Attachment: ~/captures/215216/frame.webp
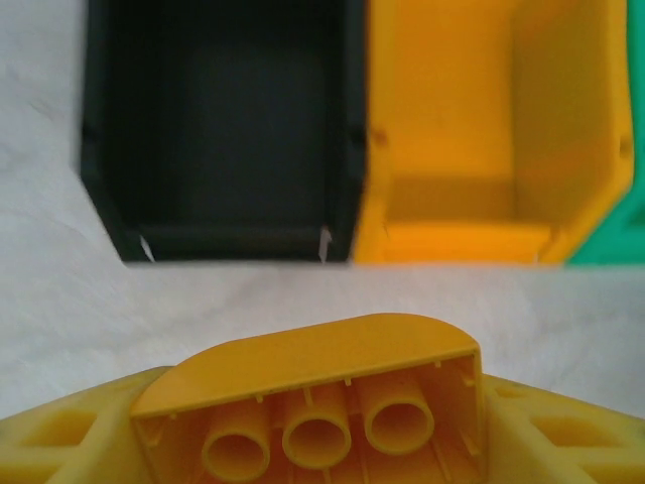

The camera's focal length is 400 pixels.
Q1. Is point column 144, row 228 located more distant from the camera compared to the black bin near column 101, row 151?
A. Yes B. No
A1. A. Yes

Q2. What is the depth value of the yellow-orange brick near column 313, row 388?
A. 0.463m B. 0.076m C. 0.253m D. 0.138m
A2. B. 0.076m

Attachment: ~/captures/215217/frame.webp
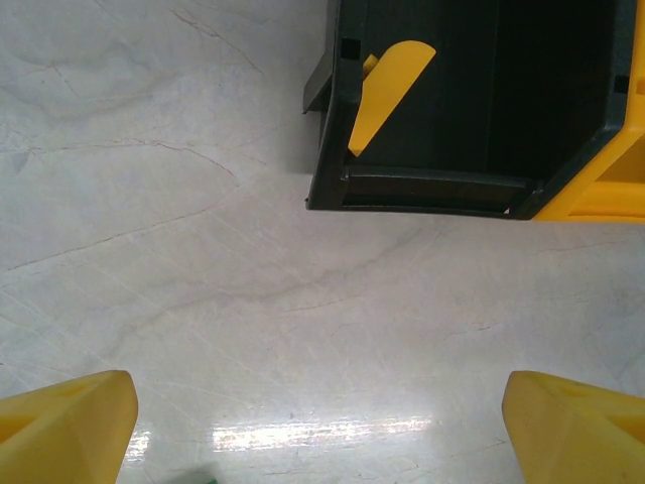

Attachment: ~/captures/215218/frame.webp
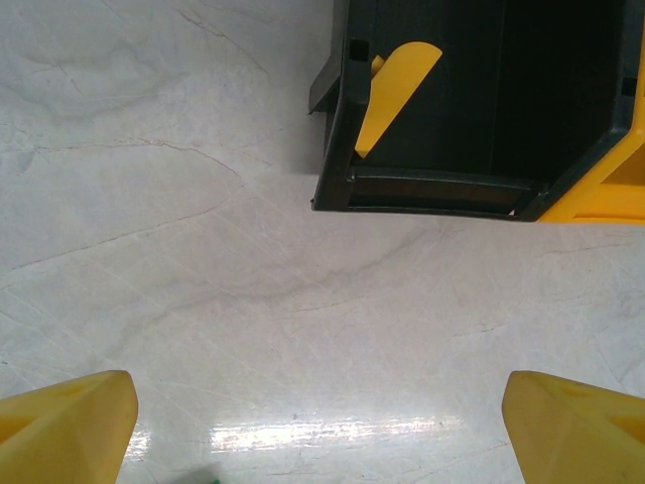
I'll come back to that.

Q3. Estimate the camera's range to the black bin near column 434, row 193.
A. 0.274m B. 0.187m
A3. B. 0.187m

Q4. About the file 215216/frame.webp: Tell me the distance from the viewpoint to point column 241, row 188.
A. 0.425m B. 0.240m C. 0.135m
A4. B. 0.240m

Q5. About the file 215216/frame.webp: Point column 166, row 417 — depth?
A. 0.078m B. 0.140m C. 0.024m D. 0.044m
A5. A. 0.078m

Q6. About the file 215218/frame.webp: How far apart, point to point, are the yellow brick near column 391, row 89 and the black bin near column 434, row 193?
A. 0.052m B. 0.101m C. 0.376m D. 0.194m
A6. A. 0.052m

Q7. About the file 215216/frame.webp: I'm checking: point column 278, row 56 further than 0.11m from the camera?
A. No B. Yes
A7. B. Yes

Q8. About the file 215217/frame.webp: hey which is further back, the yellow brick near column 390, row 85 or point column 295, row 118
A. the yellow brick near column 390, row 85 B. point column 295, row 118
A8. B. point column 295, row 118

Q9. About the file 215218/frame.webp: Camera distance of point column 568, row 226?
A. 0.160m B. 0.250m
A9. B. 0.250m

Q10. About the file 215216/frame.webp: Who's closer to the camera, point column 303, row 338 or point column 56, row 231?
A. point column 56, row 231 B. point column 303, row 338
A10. B. point column 303, row 338

